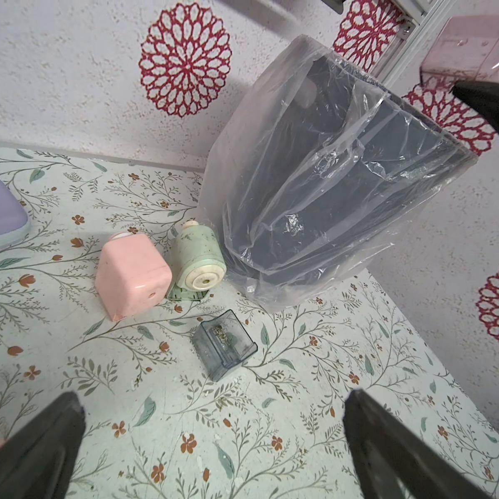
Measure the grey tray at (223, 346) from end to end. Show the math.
Actual span: about 6.5 cm
Opposite edges: (204, 320), (236, 366)
Span in the image = sqrt((236 - 204)^2 + (366 - 320)^2) = 56 px
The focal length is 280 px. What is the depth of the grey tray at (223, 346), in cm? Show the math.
Distance from the camera = focal length * actual span / span in the image = 280 * 6.5 / 56 = 32.5 cm
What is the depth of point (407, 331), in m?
0.54
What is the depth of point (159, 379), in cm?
29.4
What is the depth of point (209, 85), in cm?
51.5
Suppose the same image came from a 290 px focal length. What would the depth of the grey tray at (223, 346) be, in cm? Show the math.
Distance from the camera = focal length * actual span / span in the image = 290 * 6.5 / 56 = 33.7 cm
